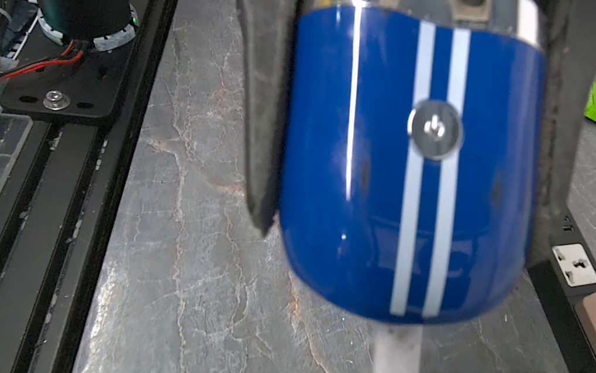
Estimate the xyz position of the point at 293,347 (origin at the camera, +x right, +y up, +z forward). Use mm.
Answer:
(0, -99, 269)

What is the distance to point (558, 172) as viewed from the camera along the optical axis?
76 millimetres

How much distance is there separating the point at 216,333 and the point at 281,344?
0.04 metres

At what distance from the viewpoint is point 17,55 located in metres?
0.36

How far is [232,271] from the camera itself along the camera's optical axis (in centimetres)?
29.5

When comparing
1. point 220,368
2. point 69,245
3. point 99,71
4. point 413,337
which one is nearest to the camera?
point 413,337

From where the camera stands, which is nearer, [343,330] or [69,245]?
[343,330]

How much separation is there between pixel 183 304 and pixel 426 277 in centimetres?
23.9

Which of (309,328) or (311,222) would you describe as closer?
(311,222)

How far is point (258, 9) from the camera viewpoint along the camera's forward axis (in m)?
0.08

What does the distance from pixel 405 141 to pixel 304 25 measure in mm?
29

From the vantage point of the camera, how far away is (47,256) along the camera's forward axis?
291 mm

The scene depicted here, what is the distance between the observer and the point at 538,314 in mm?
294

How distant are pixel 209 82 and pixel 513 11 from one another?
0.35 metres

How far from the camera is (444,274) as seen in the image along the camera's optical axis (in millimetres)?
67

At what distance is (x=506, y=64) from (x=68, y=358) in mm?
284

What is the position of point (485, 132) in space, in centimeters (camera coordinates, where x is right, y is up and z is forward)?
(3.3, 0.9, 6.3)

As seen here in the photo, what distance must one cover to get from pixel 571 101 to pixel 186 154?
30.6cm

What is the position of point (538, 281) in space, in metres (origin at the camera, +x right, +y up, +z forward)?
(0.209, -0.078, 0.303)

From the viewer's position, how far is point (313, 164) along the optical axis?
7.0 cm

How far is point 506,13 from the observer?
0.207 feet

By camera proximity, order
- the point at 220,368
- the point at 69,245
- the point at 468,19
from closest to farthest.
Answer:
1. the point at 468,19
2. the point at 220,368
3. the point at 69,245

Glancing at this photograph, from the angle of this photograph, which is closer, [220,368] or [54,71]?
[220,368]
